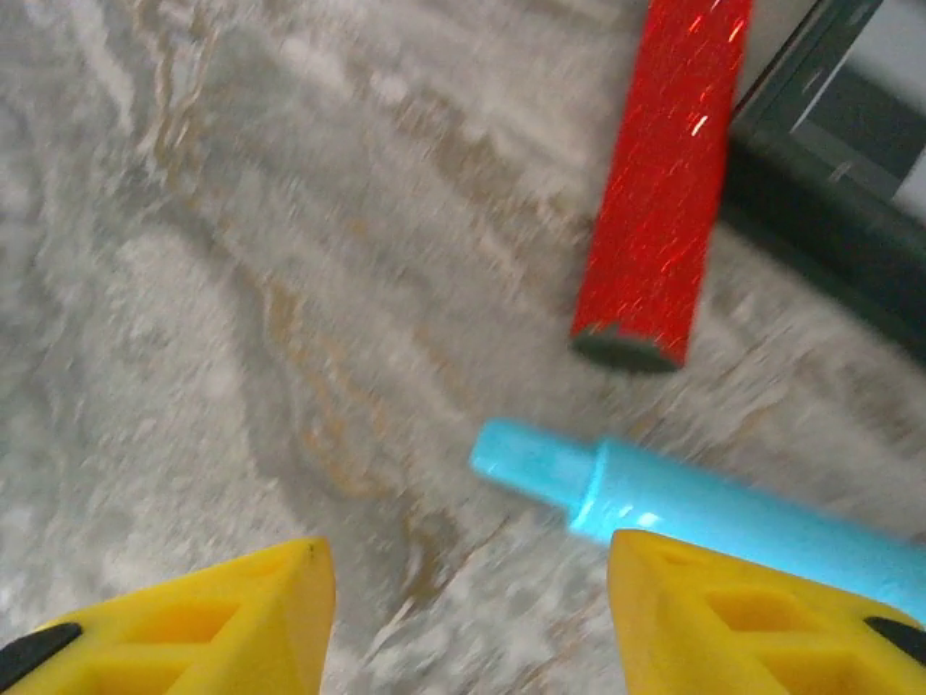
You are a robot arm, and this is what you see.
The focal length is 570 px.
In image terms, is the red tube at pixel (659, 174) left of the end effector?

No

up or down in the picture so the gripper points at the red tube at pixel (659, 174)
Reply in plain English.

Move up in the image.

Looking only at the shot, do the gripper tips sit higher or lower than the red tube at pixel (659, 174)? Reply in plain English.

The gripper tips are lower in the shot.

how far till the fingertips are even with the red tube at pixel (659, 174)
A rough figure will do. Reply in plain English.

13cm along the approach axis.

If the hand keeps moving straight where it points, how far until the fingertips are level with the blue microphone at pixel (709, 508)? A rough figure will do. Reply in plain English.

Something like 6cm.

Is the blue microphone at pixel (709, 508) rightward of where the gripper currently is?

Yes

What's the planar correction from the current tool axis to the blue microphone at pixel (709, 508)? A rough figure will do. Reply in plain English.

Go 7cm right and 4cm down.

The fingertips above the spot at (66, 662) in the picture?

Yes.

